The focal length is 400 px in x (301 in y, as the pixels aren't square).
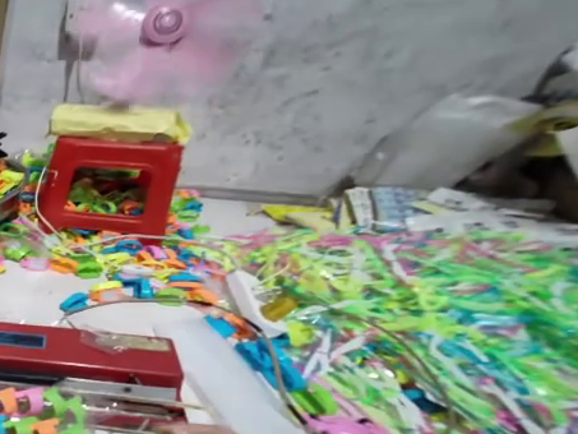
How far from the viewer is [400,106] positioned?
57.39 inches

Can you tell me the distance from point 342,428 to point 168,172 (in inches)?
24.32

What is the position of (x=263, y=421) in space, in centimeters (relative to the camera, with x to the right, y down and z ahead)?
(-0.1, 34.5, 56.8)

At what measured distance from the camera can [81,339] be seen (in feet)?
1.552

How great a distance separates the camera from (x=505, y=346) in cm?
86.6

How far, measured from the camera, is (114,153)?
2.639ft

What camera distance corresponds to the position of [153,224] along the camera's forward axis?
0.936 metres

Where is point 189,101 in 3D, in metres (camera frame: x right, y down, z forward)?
(-0.212, -0.403, 1.186)

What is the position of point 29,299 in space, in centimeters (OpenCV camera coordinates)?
(-37.4, 17.3, 61.7)

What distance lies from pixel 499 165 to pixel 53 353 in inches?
47.38

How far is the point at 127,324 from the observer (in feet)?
2.175

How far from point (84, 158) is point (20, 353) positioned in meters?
0.552

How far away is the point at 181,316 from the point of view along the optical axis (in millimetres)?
732

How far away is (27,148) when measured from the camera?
1120mm

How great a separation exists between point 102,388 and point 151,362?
94 mm

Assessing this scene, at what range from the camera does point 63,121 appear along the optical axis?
779 millimetres
